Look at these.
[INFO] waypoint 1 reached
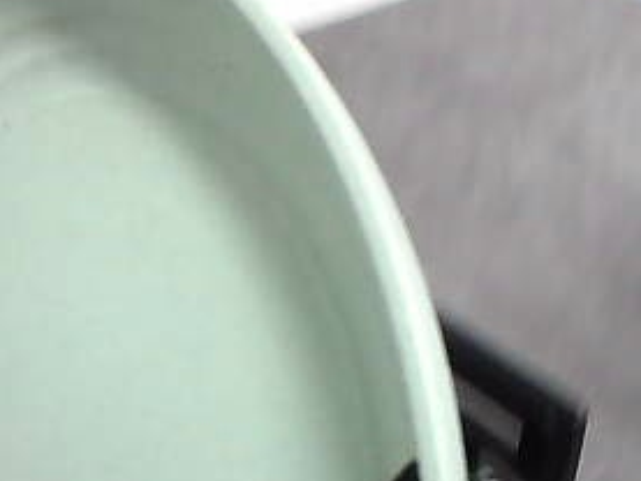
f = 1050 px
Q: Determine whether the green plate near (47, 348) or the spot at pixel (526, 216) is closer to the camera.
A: the green plate near (47, 348)
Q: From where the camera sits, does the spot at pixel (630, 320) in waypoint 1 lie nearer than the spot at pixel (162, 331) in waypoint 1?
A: no
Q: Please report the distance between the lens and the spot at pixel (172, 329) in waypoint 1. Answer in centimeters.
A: about 18 cm
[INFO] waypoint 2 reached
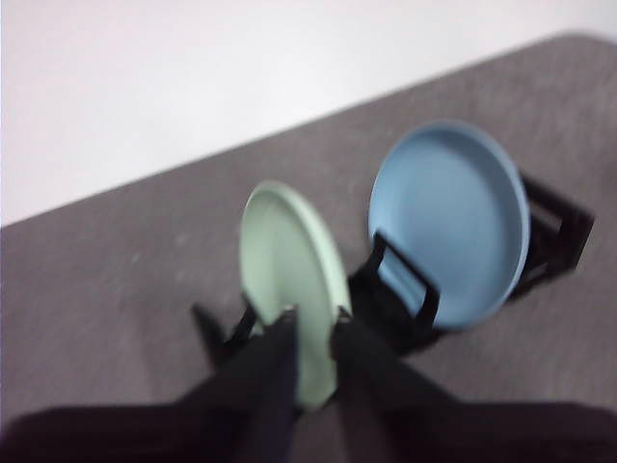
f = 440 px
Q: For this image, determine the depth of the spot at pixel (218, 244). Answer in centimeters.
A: about 61 cm
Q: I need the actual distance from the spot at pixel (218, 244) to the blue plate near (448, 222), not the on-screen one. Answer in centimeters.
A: about 32 cm
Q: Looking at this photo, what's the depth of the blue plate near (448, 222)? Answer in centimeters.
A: about 46 cm
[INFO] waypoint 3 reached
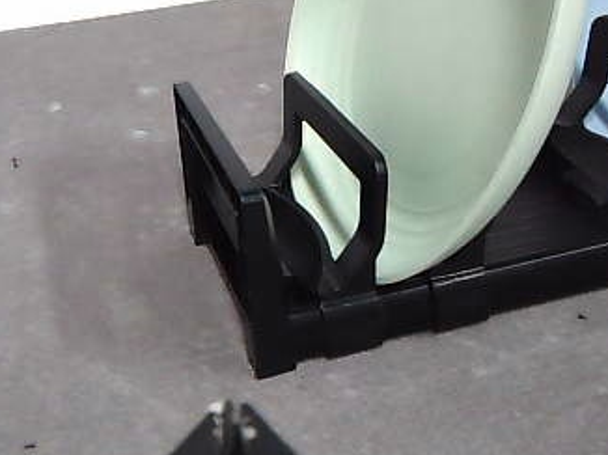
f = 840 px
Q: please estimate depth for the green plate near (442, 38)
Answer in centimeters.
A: about 35 cm
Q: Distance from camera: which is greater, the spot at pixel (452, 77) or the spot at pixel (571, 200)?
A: the spot at pixel (571, 200)
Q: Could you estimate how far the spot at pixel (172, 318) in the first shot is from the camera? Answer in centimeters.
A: about 18 cm
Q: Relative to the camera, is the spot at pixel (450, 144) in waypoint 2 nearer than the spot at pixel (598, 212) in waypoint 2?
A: yes
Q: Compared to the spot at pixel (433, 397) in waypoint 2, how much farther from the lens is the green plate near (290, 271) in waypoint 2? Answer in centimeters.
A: about 35 cm
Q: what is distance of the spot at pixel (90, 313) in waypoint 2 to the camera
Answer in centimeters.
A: about 55 cm
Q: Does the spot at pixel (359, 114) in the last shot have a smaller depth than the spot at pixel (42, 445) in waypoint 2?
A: no
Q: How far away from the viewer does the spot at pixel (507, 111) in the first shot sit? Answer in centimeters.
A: about 80 cm
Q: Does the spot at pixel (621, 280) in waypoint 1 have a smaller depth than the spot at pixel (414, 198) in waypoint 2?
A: no
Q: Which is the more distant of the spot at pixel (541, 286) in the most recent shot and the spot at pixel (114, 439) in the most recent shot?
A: the spot at pixel (541, 286) in the most recent shot
